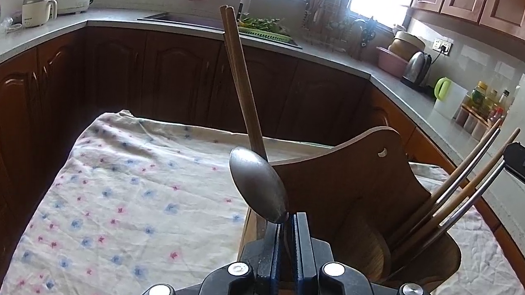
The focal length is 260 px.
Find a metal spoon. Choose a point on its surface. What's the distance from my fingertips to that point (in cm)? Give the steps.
Where the fingertips would meet: at (285, 222), depth ≈ 13.1 cm
Metal spoon: at (260, 185), depth ≈ 10.4 cm
Forward = object depth - fingertip depth = 10.4 - 13.1 = -2.7 cm
Right of the fingertips ≈ -1.0 cm
Down from the fingertips ≈ -2.3 cm
Straight-line distance = sqrt(forward^2 + right^2 + down^2) = sqrt((-2.7)^2 + (-1.0)^2 + (-2.3)^2) = 3.7 cm
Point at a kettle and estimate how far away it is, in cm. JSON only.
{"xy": [418, 65], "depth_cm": 121.1}
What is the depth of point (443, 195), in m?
0.172
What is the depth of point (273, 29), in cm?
116.7
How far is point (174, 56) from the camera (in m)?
1.009
